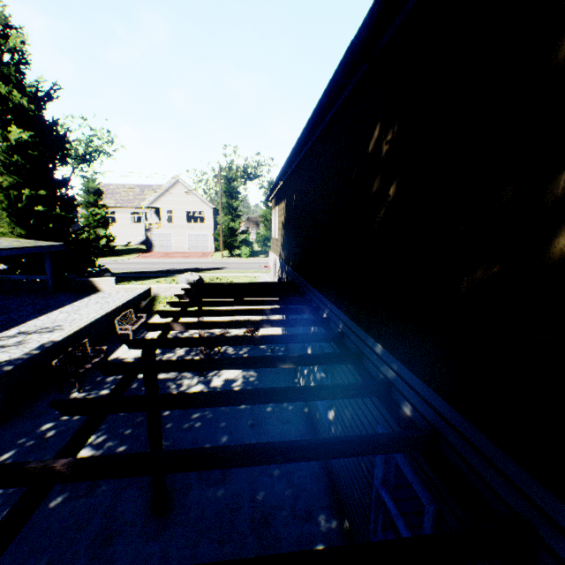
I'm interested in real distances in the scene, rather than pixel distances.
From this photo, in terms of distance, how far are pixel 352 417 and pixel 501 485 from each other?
8.91ft

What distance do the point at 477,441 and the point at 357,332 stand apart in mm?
2218

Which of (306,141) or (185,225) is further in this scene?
(185,225)

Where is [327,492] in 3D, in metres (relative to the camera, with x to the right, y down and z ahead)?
(0.84, 3.97, 5.35)

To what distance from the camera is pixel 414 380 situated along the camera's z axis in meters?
2.72

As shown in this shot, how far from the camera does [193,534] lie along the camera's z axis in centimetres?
458

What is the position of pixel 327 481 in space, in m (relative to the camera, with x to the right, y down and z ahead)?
(0.90, 3.93, 5.57)

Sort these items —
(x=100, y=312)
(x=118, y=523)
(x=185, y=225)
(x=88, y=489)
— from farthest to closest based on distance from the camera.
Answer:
(x=185, y=225), (x=100, y=312), (x=88, y=489), (x=118, y=523)

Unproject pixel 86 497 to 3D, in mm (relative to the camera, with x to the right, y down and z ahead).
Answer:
(-3599, 3956, 5199)

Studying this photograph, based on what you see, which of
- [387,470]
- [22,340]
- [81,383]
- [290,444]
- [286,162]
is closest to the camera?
[290,444]

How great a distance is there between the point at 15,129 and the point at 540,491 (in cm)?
2191

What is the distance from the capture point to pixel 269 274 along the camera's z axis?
70.9ft

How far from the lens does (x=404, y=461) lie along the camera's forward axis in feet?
9.40

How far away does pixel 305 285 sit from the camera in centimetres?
790

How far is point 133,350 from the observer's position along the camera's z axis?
1150 cm

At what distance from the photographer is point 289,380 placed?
9.30m

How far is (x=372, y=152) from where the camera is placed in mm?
3555

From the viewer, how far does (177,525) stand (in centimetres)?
471

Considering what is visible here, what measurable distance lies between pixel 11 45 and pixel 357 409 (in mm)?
22752

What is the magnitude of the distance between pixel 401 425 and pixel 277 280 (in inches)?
465

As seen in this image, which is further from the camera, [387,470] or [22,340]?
[22,340]

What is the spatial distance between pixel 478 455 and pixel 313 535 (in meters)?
4.00

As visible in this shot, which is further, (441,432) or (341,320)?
(341,320)
